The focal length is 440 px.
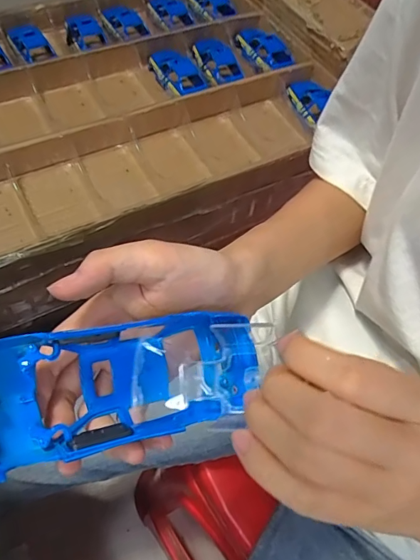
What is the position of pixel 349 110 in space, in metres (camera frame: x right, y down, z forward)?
(0.101, -0.122, 0.331)

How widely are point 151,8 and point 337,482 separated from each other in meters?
0.845

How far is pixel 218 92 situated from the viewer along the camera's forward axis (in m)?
0.640

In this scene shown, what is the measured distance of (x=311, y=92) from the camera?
684 mm

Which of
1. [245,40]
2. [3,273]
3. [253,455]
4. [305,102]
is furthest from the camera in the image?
[245,40]

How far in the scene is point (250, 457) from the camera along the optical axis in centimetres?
16.6

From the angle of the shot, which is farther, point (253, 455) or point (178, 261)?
point (178, 261)

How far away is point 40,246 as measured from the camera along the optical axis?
1.477 ft

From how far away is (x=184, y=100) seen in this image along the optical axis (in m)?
0.611

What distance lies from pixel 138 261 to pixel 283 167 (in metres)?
0.435

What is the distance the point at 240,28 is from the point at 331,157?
1.757 ft

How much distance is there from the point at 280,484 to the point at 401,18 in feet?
0.816

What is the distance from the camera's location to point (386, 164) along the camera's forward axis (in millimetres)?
302

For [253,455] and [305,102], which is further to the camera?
[305,102]

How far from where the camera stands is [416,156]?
0.283 metres

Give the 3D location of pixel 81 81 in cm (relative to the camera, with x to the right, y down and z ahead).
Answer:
(-19.8, -30.2, 66.8)

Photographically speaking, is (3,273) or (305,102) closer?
(3,273)

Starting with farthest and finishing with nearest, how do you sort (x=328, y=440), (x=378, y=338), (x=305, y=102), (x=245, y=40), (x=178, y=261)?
(x=245, y=40)
(x=305, y=102)
(x=378, y=338)
(x=178, y=261)
(x=328, y=440)

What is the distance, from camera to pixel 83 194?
551mm

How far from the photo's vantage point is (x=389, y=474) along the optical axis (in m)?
0.151

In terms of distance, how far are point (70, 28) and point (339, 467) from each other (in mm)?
782

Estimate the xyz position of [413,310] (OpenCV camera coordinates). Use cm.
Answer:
(12.8, 2.0, 28.6)

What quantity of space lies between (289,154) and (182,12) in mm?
392
